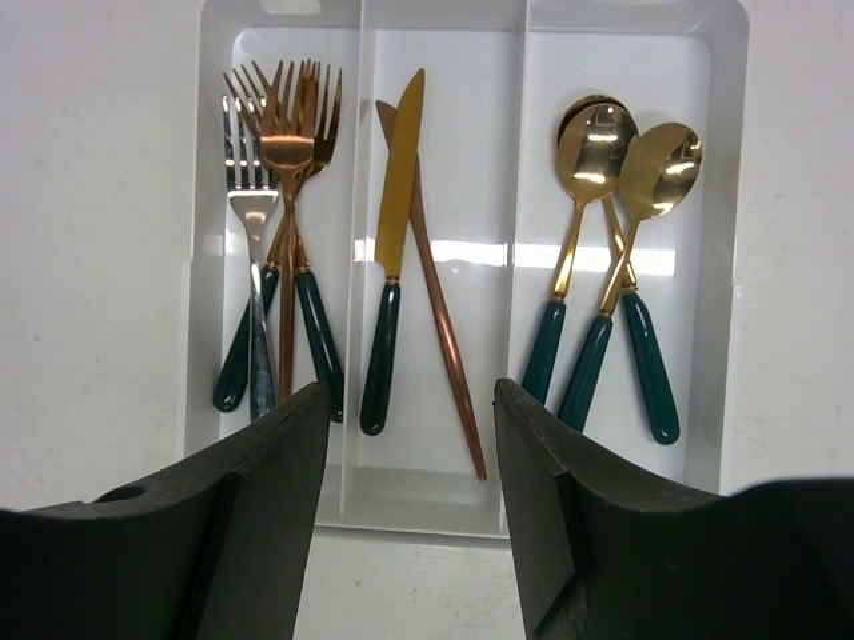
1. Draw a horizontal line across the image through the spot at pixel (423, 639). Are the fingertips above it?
Yes.
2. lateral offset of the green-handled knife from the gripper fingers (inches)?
Left 0.5 inches.
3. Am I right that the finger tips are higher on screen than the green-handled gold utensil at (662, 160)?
No.
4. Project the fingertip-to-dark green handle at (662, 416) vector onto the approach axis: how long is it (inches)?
2.2 inches.
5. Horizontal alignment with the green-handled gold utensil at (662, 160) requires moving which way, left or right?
Right.
